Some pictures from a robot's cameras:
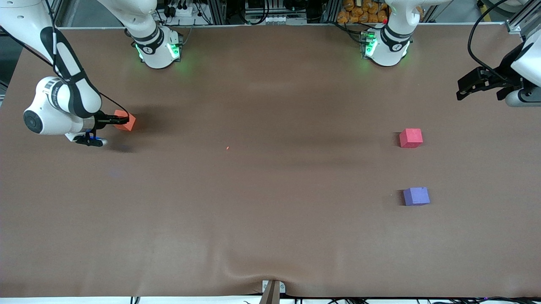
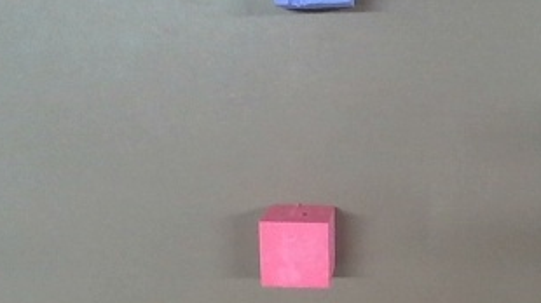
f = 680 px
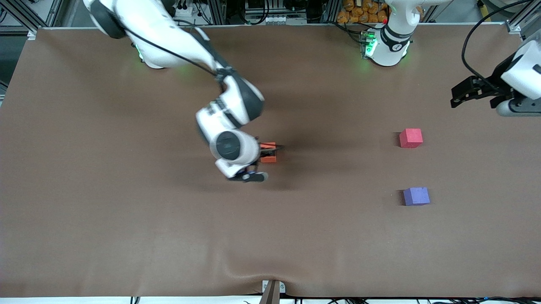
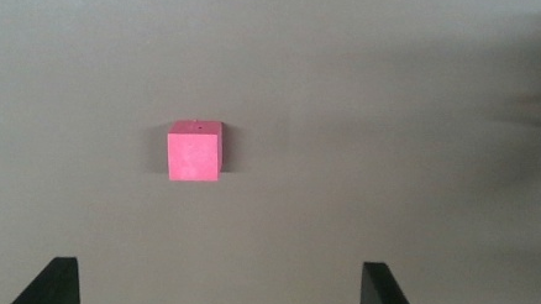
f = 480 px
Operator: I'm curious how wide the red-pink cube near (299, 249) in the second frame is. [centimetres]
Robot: Around 6.7 centimeters
